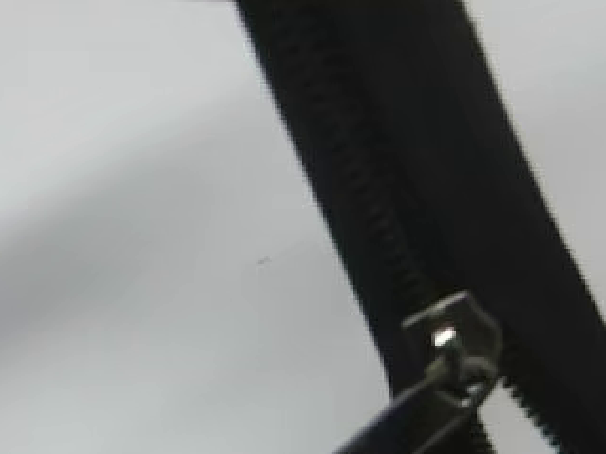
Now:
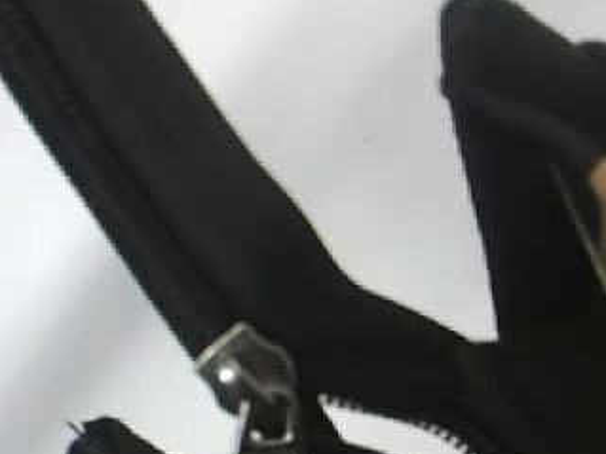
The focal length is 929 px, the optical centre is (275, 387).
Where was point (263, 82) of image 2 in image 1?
[172, 146]
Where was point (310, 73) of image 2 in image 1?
[223, 154]
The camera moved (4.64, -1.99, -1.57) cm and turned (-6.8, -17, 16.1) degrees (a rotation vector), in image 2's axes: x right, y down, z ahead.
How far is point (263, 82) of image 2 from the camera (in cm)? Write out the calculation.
Match in image 1: (172, 146)
Lens distortion: small
Without the rotation = (172, 146) rotated by (6.8, 17, -16.1) degrees = (366, 25)
Disparity in x = 366 - 263 = 103 px
Pixels from centre = 366 - 275 = 91 px
Depth = (focal length * move right - pixels from centre * move ahead) / disparity = (929 * 4.64 - 91 * (-1.57)) / 103 = (4310.56 - (-142.87)) / 103 = 4453.43 / 103 = 43.2 cm
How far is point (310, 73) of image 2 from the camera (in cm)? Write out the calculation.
Match in image 1: (223, 154)
Lens distortion: small
Without the rotation = (223, 154) rotated by (6.8, 17, -16.1) degrees = (419, 13)
Disparity in x = 419 - 310 = 109 px
Pixels from centre = 419 - 275 = 144 px
Depth = (focal length * move right - pixels from centre * move ahead) / disparity = (929 * 4.64 - 144 * (-1.57)) / 109 = (4310.56 - (-226.08)) / 109 = 4536.64 / 109 = 41.6 cm
